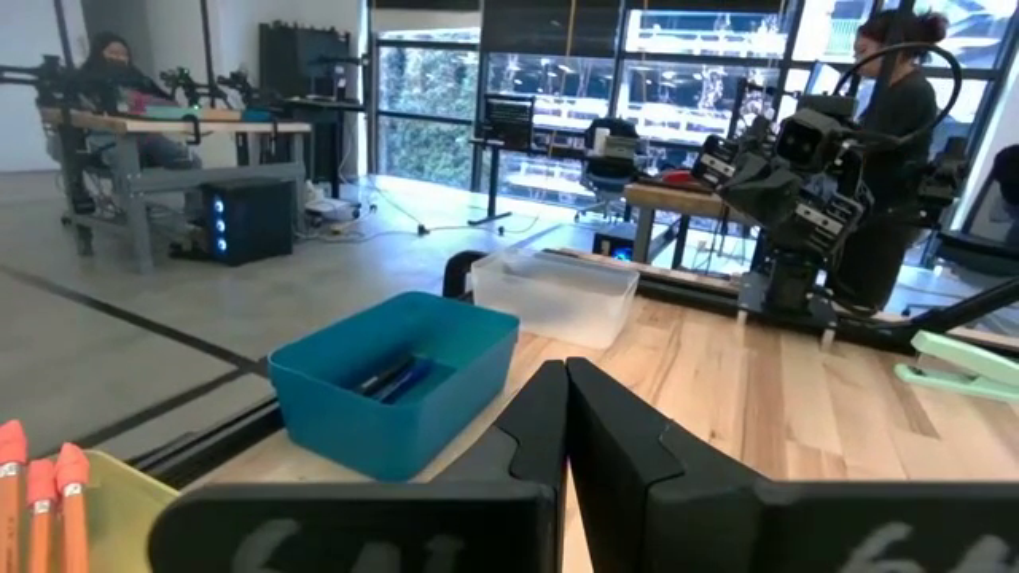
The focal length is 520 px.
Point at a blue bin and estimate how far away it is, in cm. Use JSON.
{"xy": [384, 438], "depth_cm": 31.8}
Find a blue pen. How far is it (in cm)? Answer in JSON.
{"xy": [416, 373], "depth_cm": 48.1}
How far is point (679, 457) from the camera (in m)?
0.06
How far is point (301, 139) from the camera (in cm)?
347.3
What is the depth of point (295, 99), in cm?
361.2
